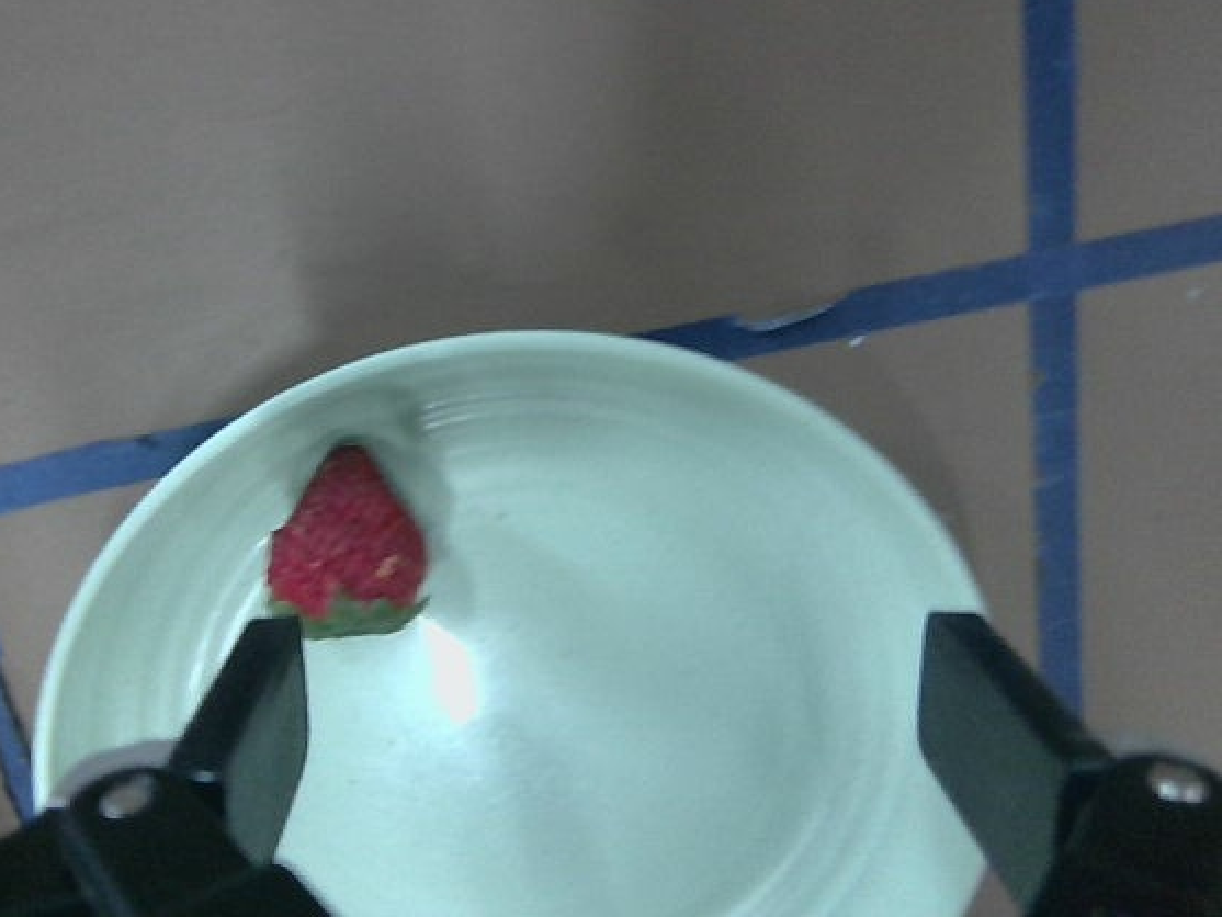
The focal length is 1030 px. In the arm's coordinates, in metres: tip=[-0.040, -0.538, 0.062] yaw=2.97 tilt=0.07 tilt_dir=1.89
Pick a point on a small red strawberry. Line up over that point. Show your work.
Small red strawberry: at (347, 567)
Where the gripper would land: (591, 508)
Offset right in the picture ≈ -0.046 m
Offset up in the picture ≈ -0.002 m
Picture right, in the arm's axes = (cos(yaw), sin(yaw)) = (cos(2.97), sin(2.97)) = (-0.985, 0.171)
Picture up, in the arm's axes = (-sin(yaw), cos(yaw)) = (-0.171, -0.985)
Move = offset right × picture right + offset up × picture up = -0.046 × (-0.985, 0.171) + (-0.002) × (-0.171, -0.985) = (0.046, -0.006) m
New position = tip + move = (-0.040, -0.538) + (0.046, -0.006) = (0.006, -0.544) m
Length of the move = √(0.046² + (-0.006)²) = 0.046 m
Lined up to begin with (within 0.02 m)? 0.046 ≥ 0.02, so no
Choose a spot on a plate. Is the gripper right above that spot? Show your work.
Plate: at (643, 707)
Where the gripper would land: (591, 508)
Offset right in the picture ≈ 0.011 m
Offset up in the picture ≈ -0.048 m
Picture right, in the arm's axes = (cos(yaw), sin(yaw)) = (cos(2.97), sin(2.97)) = (-0.985, 0.171)
Picture up, in the arm's axes = (-sin(yaw), cos(yaw)) = (-0.171, -0.985)
Move = offset right × picture right + offset up × picture up = 0.011 × (-0.985, 0.171) + (-0.048) × (-0.171, -0.985) = (-0.003, 0.049) m
New position = tip + move = (-0.040, -0.538) + (-0.003, 0.049) = (-0.043, -0.489) m
Length of the move = √((-0.003)² + 0.049²) = 0.049 m
Lined up (within 0.02 m)? 0.049 ≥ 0.02, so no
